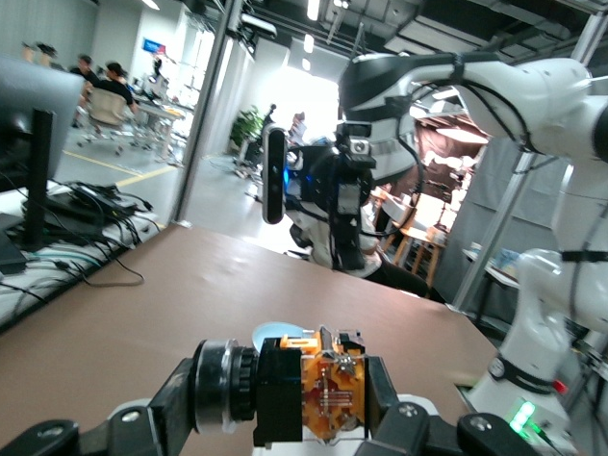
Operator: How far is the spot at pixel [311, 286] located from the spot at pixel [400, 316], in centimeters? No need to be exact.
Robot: roughly 33 centimetres
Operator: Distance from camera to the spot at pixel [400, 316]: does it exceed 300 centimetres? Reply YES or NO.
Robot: NO
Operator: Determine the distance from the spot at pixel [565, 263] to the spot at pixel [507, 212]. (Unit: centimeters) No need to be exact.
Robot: roughly 85 centimetres
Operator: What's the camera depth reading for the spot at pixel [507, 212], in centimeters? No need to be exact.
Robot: roughly 156 centimetres
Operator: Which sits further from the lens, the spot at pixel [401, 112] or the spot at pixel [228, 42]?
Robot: the spot at pixel [228, 42]
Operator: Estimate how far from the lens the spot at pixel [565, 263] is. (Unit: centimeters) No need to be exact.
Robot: roughly 77 centimetres
